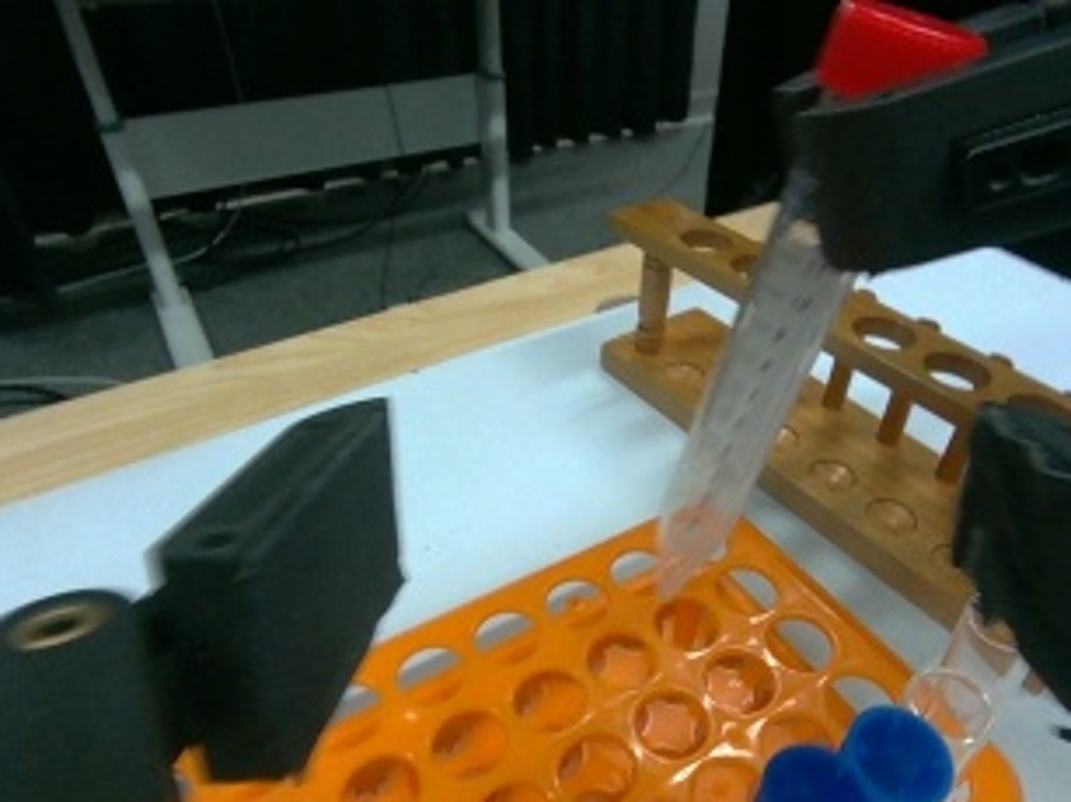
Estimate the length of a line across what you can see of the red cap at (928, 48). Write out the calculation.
Physical size ≈ 2.1 cm
Endpoints: (825, 48), (985, 48)
Size in the image = 985 - 825 = 160 px
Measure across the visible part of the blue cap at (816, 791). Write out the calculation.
Physical size ≈ 1.5 cm
Endpoints: (758, 791), (863, 791)
Size in the image = 863 - 758 = 105 px
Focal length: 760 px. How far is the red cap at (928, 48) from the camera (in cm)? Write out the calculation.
Distance = focal length × physical size / size in the image = 760 × 2.1 / 160 = 10.0 cm
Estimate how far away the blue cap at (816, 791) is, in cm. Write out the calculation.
Distance = focal length × physical size / size in the image = 760 × 1.5 / 105 = 10.9 cm
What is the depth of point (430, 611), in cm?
26.9
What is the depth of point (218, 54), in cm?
159.5
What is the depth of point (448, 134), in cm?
171.3
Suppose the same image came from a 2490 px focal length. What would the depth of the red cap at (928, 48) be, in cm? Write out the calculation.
Distance = focal length × physical size / size in the image = 2490 × 2.1 / 160 = 32.7 cm
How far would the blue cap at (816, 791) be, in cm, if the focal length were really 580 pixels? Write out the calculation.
Distance = focal length × physical size / size in the image = 580 × 1.5 / 105 = 8.3 cm
